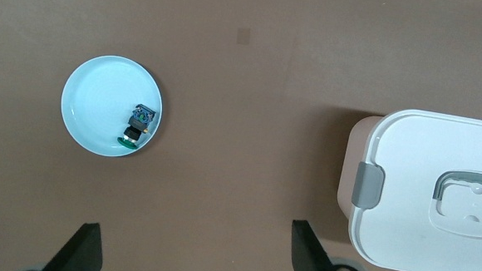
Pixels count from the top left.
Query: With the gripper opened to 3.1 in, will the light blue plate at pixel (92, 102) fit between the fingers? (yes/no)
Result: no
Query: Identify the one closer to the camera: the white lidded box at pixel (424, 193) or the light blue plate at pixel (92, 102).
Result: In the depth comparison of the white lidded box at pixel (424, 193) and the light blue plate at pixel (92, 102), the closer one is the white lidded box.
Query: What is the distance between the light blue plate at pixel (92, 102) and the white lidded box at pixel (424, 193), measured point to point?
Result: A straight line from the light blue plate at pixel (92, 102) to the white lidded box at pixel (424, 193) would be 22.2 in long.
